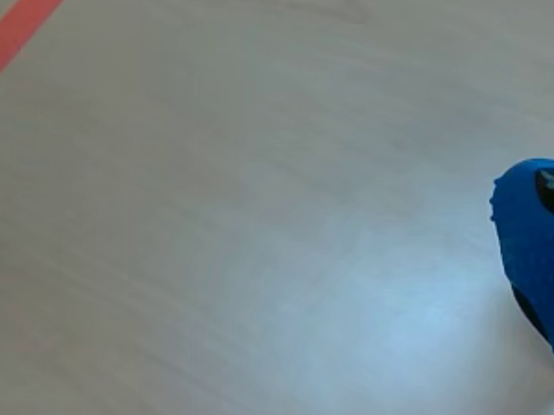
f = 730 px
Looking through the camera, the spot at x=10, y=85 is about 35 cm away.
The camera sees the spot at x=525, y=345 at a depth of 33 cm.
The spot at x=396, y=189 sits 36 cm from the camera.
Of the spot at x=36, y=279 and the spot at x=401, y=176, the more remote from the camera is the spot at x=401, y=176.
